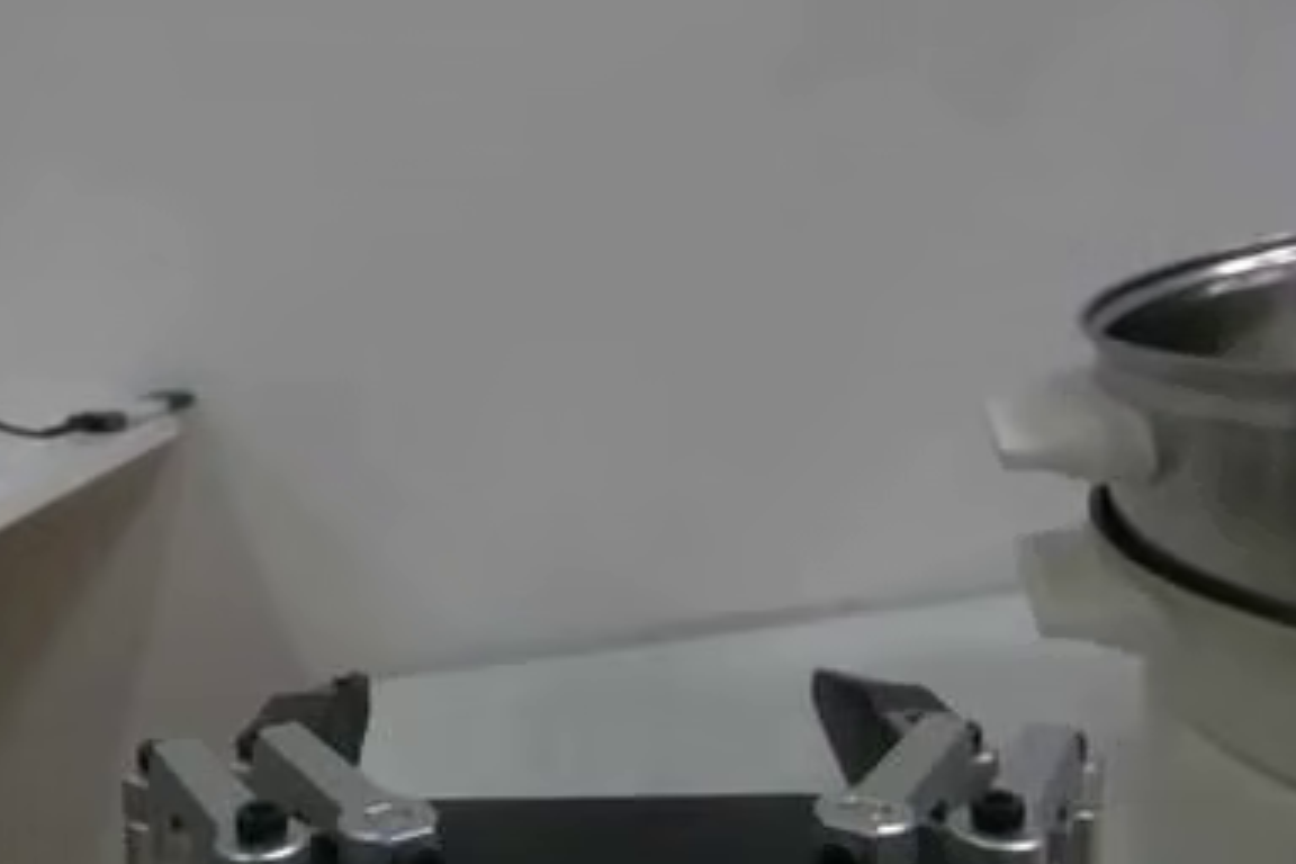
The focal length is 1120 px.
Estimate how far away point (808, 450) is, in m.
0.725
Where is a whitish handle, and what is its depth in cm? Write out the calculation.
Position in the image: (1071, 433)
Edges: (990, 426), (1149, 426)
Size in the image = 1149 - 990 = 159 px
Actual size ≈ 4.9 cm
Depth = focal length * actual size / size in the image = 1120 * 4.9 / 159 = 34.5 cm
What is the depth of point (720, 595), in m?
0.758
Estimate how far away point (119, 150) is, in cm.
74.8
